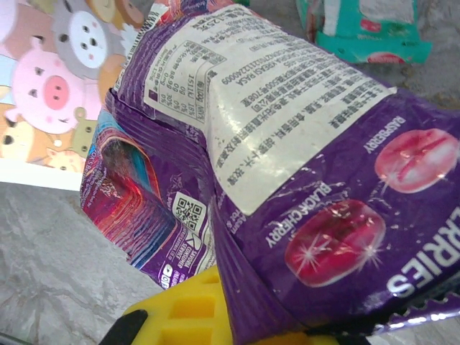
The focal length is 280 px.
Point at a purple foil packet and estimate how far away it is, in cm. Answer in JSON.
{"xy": [318, 167], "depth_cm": 5.4}
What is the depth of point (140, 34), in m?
0.101
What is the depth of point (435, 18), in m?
0.267
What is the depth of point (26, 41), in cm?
19.6
